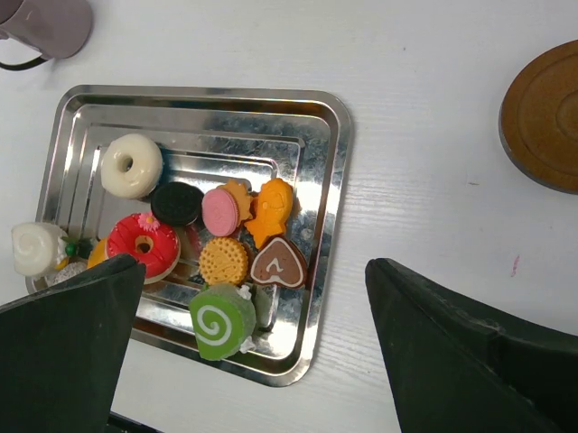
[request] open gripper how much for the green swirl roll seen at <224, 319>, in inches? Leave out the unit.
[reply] 2.1
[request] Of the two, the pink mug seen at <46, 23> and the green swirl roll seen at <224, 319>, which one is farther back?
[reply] pink mug
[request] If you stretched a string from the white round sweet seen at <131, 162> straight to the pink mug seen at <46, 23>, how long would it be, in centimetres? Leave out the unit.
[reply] 18.2
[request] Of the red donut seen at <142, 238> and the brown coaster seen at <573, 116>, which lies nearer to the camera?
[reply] brown coaster
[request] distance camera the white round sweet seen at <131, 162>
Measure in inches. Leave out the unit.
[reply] 15.9
